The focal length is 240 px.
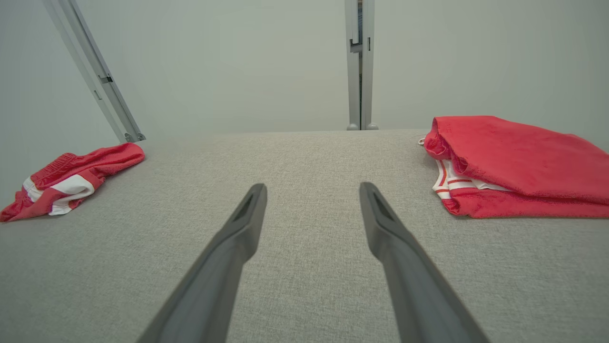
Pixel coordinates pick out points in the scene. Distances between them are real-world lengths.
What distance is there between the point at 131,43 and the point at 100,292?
963 millimetres

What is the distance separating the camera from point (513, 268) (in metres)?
0.193

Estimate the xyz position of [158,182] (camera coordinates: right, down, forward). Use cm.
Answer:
(-23.8, 2.0, 38.2)

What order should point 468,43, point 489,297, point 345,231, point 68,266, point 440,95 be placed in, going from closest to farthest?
point 489,297 → point 345,231 → point 68,266 → point 468,43 → point 440,95

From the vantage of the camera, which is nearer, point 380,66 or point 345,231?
point 345,231

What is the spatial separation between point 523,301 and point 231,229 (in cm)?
22.7

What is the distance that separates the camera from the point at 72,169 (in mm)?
405

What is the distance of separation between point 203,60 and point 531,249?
3.154 ft

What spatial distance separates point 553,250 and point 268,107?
2.688ft

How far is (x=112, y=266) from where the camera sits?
10.10 inches

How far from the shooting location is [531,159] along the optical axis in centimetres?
26.1

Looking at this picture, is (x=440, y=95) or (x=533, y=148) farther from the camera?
(x=440, y=95)

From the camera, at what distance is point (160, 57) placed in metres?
0.859

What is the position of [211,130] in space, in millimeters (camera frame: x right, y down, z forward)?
(-388, -168, 988)

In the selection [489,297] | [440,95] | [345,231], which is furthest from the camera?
[440,95]

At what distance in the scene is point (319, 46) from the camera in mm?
724

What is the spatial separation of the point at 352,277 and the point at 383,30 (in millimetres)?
689

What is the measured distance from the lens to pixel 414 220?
0.806ft

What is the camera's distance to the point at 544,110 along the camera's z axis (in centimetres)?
66.2

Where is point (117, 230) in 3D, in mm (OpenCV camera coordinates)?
(-245, 78, 302)

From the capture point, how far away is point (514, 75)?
0.635m

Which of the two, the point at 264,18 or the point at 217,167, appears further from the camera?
the point at 264,18

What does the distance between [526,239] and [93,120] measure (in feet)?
3.987
